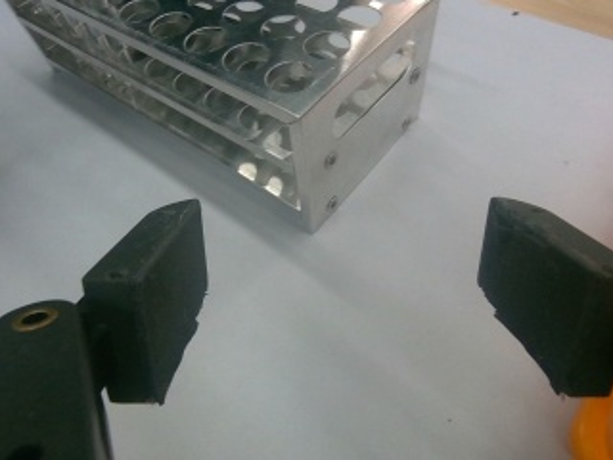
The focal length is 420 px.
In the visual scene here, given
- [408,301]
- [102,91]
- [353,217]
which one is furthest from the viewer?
[102,91]

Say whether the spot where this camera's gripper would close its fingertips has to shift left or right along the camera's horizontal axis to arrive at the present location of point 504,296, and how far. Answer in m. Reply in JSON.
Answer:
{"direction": "right", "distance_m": 0.033}

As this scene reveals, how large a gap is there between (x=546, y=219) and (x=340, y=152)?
0.356 feet

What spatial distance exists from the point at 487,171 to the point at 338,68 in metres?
0.108

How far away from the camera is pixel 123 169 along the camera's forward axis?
0.793 ft

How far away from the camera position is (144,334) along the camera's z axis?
0.071 m

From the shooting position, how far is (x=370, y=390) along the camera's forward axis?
0.534ft

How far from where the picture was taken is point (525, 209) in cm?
9.2

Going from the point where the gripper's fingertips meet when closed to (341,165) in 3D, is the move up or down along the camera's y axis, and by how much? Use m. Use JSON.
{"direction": "up", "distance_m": 0.036}

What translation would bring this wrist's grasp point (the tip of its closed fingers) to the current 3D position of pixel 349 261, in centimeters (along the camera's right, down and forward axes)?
(1.0, 0.8, 8.4)

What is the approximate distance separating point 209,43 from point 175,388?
0.471 feet

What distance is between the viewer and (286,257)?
200 millimetres

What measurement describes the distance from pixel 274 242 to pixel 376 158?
7.1cm

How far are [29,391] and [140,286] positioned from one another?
0.021m

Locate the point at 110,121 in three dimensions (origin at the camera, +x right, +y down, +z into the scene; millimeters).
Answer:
(-125, -69, 267)

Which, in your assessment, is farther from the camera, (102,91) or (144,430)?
(102,91)

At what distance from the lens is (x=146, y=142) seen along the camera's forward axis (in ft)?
0.829

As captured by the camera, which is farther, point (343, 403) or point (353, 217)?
point (353, 217)

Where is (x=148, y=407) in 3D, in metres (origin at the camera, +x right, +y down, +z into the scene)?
(-0.063, 0.071, 0.166)

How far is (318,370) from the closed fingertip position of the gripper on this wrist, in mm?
76

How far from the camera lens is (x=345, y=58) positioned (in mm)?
160

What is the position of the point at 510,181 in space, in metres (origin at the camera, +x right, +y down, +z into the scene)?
(0.106, -0.025, 0.214)

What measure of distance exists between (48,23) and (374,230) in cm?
23.5

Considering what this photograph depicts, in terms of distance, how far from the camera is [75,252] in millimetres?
212

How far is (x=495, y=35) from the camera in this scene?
28.3cm

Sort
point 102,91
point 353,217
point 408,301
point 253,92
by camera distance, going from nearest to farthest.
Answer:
1. point 253,92
2. point 408,301
3. point 353,217
4. point 102,91
